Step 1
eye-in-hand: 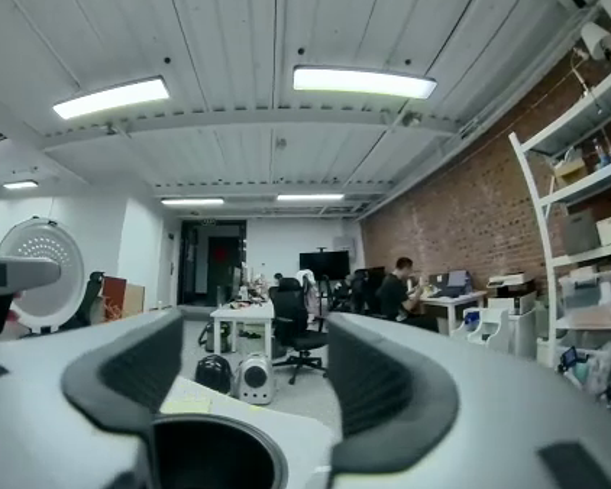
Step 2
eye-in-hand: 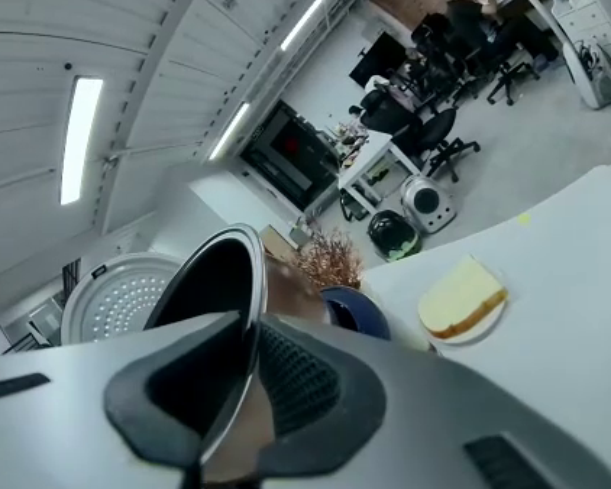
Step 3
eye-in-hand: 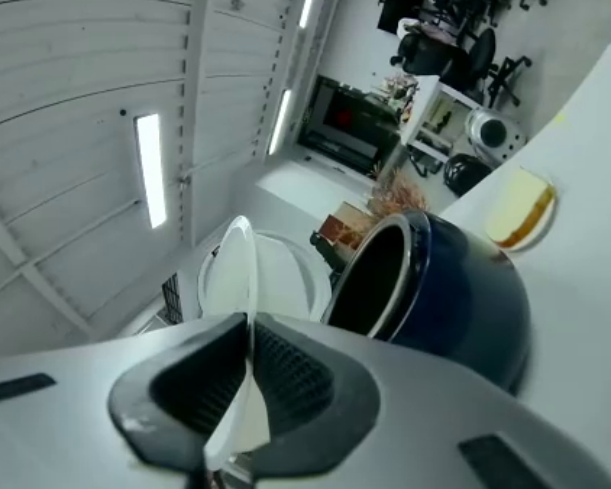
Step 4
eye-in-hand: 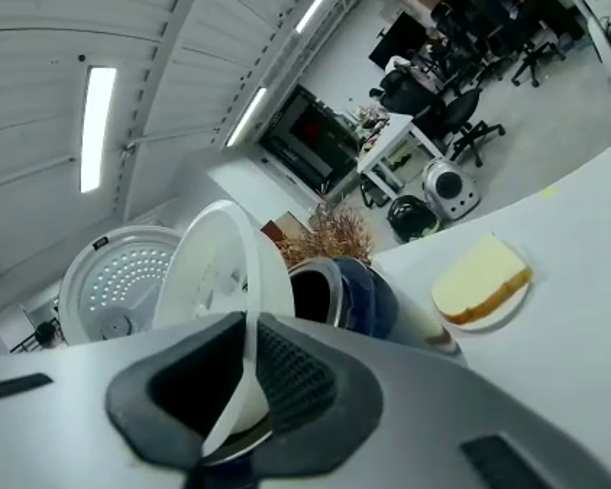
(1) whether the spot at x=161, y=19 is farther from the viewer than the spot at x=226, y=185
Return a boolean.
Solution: false
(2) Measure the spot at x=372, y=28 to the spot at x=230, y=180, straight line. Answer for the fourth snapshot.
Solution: about 13.3 ft
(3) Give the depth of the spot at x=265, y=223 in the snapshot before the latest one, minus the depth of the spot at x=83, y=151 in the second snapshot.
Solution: 10.1 ft
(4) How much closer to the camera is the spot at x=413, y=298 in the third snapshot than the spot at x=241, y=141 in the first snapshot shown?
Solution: 7.8 ft
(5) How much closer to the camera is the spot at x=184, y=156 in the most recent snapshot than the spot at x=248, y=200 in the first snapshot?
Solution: 3.8 ft
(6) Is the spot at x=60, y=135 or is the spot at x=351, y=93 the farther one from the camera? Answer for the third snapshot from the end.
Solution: the spot at x=351, y=93
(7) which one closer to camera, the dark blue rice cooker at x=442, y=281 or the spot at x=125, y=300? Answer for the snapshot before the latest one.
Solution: the dark blue rice cooker at x=442, y=281
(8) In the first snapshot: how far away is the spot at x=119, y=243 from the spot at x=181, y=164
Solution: about 5.4 ft
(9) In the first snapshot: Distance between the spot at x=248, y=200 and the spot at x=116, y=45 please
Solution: about 11.5 ft
